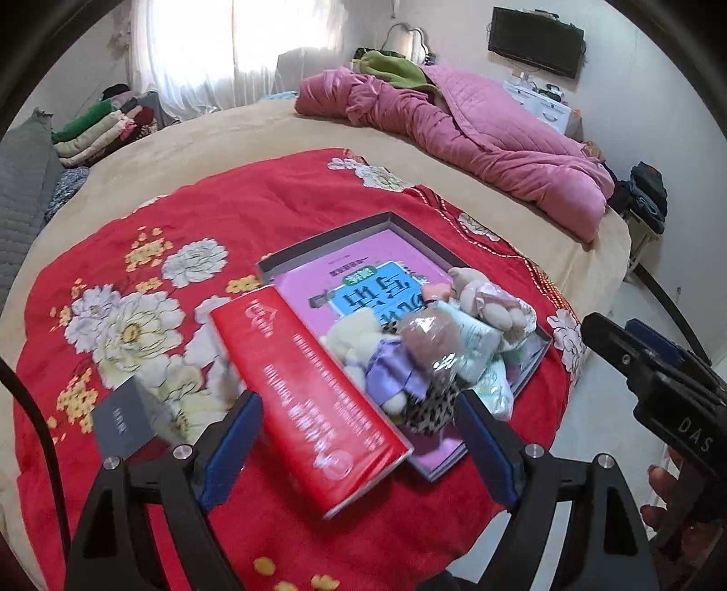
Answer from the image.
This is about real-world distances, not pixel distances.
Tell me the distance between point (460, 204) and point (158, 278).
about 579 millimeters
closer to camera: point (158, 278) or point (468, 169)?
point (158, 278)
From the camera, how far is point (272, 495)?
about 196 millimeters
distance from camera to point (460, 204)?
about 527 millimeters
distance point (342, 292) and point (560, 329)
about 308 millimeters
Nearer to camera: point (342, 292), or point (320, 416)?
point (320, 416)
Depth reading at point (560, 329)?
about 321 millimeters
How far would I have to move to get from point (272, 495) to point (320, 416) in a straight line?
about 109 millimeters
